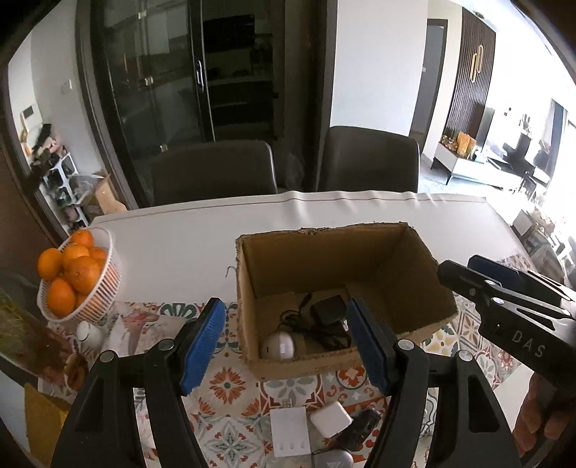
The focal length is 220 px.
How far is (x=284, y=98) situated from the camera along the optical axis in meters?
1.233

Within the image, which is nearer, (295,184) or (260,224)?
(260,224)

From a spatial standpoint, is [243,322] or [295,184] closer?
[243,322]

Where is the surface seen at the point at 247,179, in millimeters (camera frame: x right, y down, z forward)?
(-101, -173, 562)

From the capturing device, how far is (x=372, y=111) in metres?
1.113

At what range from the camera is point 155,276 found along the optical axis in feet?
1.269

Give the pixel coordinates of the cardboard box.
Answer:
(324, 252)

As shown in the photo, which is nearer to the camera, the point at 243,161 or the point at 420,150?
the point at 243,161

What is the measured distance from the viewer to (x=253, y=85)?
234.3 cm

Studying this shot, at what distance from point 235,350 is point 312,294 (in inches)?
6.03

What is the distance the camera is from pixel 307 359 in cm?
16.2

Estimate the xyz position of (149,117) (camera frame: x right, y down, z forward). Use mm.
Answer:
(-877, -819, 1055)

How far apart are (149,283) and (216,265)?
0.479ft

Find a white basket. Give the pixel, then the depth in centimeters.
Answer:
(104, 274), 30.2 centimeters

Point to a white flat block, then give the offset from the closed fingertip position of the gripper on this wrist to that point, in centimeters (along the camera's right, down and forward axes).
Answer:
(290, 432), offset (0.6, 20.8, 7.9)

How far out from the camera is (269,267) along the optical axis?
296 millimetres

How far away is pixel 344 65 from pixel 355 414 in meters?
1.402

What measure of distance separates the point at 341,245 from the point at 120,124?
5.249ft

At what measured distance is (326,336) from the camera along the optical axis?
0.966 feet

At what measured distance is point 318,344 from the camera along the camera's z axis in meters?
0.291

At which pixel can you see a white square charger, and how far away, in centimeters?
(330,418), 21.3 centimeters
